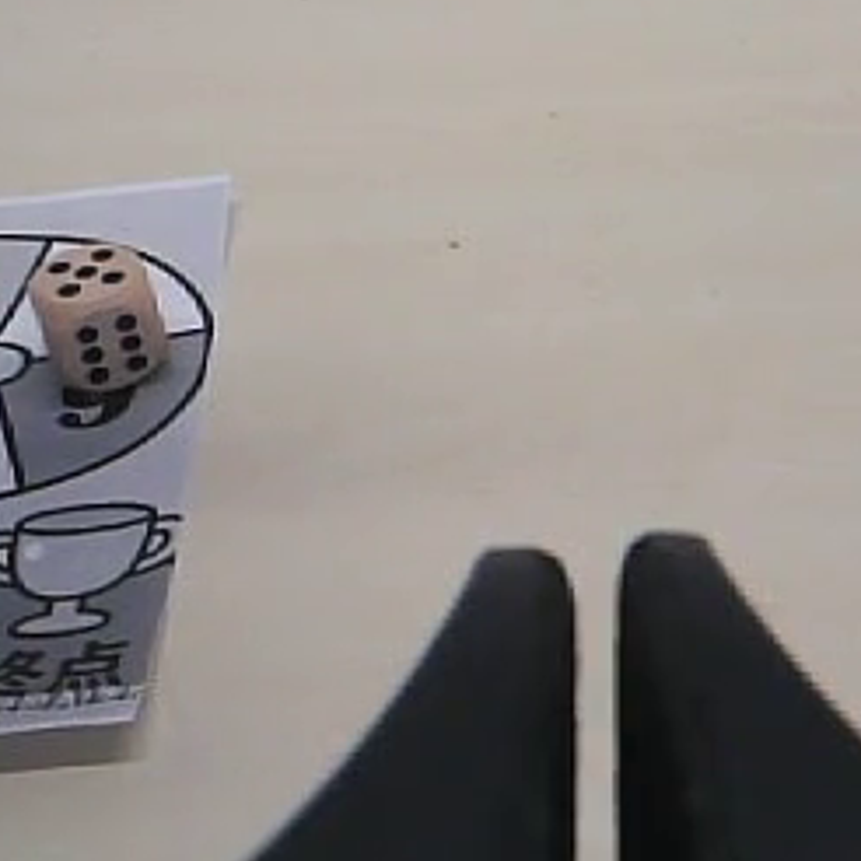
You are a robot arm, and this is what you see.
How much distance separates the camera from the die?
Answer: approximately 0.434 metres
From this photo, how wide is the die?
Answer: approximately 0.029 metres
